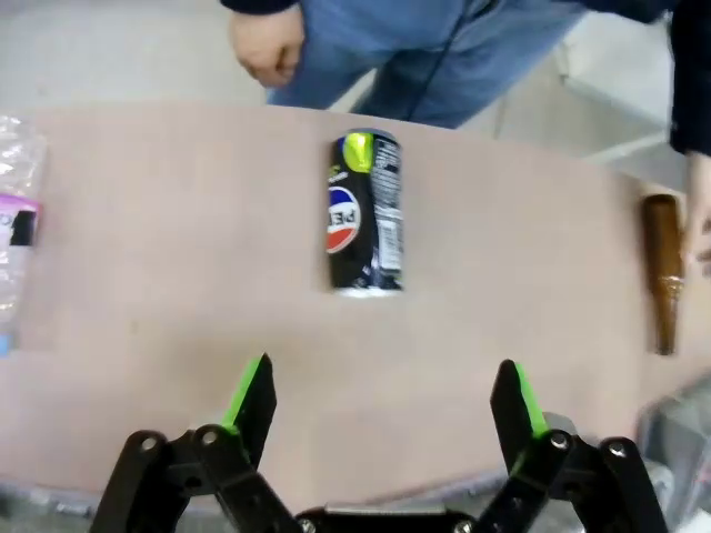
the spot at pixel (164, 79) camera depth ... 1.082 m
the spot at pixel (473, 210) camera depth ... 0.341 m
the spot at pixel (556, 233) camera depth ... 0.367 m
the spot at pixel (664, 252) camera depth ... 0.379 m
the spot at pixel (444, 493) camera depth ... 0.305 m
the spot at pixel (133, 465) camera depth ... 0.085 m
